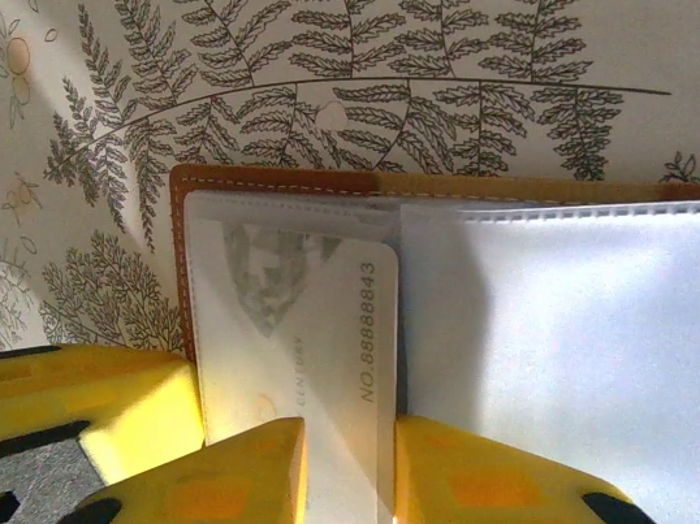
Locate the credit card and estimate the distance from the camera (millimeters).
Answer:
(327, 329), 96 millimeters

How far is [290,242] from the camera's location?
0.323 feet

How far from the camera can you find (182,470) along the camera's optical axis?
2.84 inches

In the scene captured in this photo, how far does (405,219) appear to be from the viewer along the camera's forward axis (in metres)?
0.086

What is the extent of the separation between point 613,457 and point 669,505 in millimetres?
12

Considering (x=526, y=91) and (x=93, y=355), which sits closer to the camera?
(x=526, y=91)

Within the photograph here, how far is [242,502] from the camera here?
6.5 cm

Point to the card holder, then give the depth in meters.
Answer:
(275, 180), 0.112 meters

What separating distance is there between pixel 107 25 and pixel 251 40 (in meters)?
0.050

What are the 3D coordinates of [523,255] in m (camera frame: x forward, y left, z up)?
(0.078, -0.027, 0.001)

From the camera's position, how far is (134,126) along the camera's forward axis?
0.433ft

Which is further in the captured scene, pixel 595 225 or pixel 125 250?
pixel 125 250

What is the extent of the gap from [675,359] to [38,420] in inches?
4.43

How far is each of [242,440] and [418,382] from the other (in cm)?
3.1

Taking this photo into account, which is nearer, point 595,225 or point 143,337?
point 595,225

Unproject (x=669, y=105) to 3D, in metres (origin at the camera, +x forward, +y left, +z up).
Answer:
(0.073, -0.046, 0.023)

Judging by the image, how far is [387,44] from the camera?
9.3 cm

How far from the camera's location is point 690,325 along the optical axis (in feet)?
0.239

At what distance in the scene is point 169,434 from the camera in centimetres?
11.4
